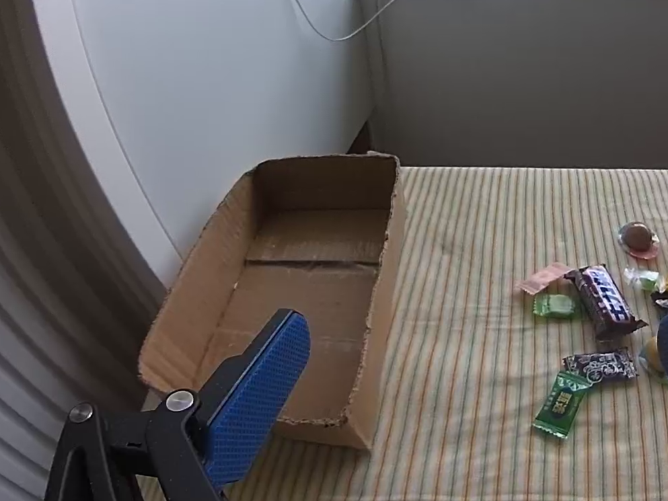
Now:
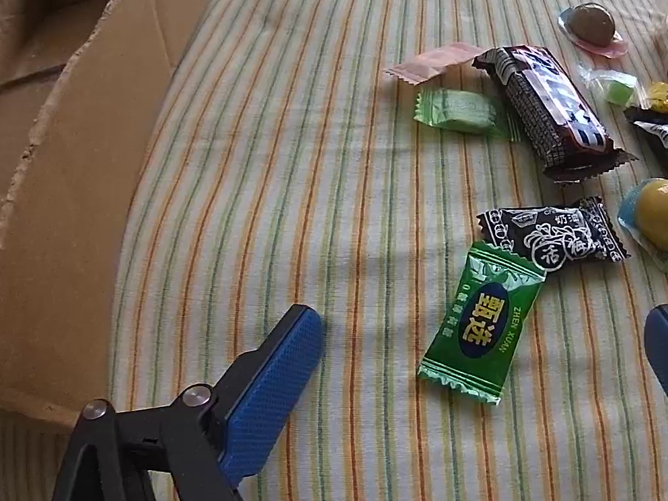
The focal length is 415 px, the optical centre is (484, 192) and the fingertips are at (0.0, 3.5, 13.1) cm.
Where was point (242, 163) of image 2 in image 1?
[446, 333]
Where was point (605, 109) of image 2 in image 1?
[640, 294]
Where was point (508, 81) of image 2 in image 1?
[581, 288]
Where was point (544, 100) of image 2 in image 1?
[597, 299]
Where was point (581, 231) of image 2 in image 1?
[612, 364]
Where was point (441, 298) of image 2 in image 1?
[544, 394]
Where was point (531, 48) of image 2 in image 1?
[593, 267]
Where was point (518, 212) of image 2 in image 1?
[582, 356]
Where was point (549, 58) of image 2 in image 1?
[604, 272]
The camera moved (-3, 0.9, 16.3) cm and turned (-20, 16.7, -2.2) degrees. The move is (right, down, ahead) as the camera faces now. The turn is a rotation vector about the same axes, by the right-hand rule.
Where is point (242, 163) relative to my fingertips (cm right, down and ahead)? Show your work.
In image 1: (446, 333)
Lens distortion: too large to triangulate
Estimated depth ≈ 13.3 cm
Right of the camera ≈ -8.8 cm
Down from the camera ≈ -1.0 cm
Offset = (right, down, depth) - fingertips = (-8.8, -1.0, 13.3) - (0.0, 3.5, 13.1) = (-8.8, -4.5, 0.2) cm
Between the fingers? no
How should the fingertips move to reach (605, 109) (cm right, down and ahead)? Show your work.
In image 1: (640, 294)
Lens distortion: too large to triangulate
Estimated depth ≈ 19.4 cm
Right of the camera ≈ 5.9 cm
Down from the camera ≈ -4.1 cm
Offset = (right, down, depth) - fingertips = (5.9, -4.1, 19.4) - (0.0, 3.5, 13.1) = (5.9, -7.6, 6.3) cm
Between the fingers? no
